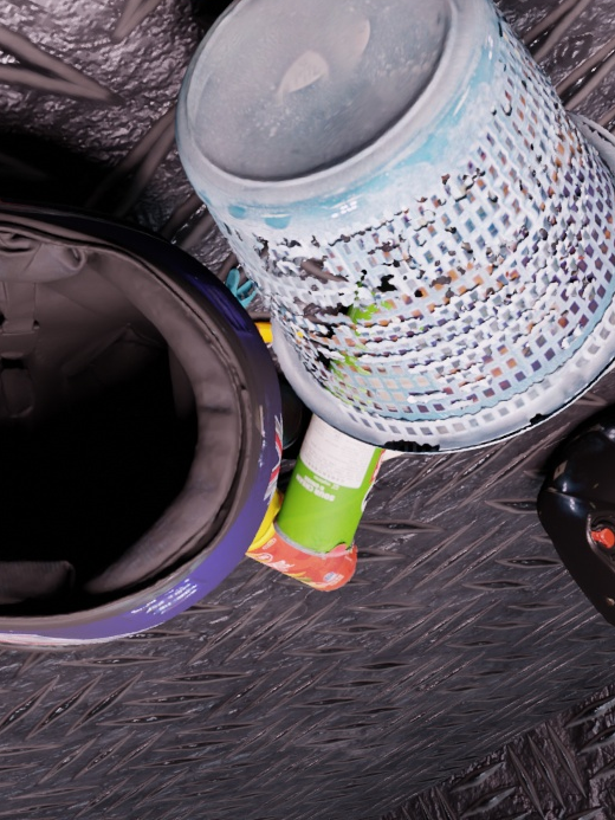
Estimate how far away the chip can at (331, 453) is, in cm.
87.8
